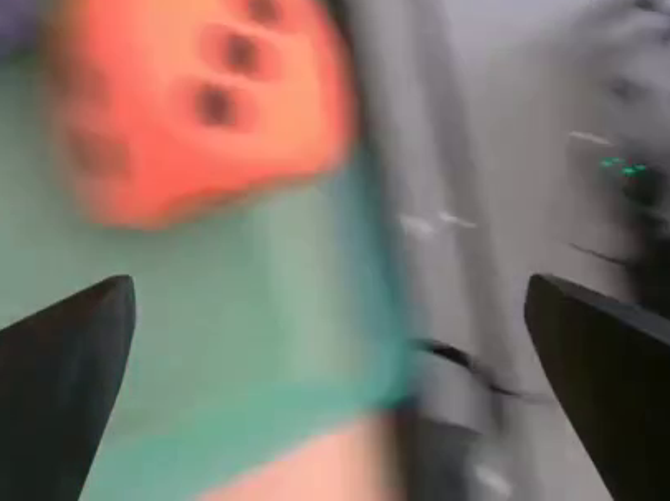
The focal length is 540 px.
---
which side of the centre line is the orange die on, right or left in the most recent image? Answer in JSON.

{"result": "left"}

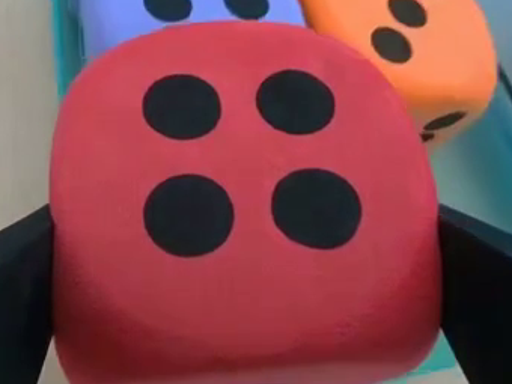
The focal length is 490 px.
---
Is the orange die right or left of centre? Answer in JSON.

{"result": "right"}

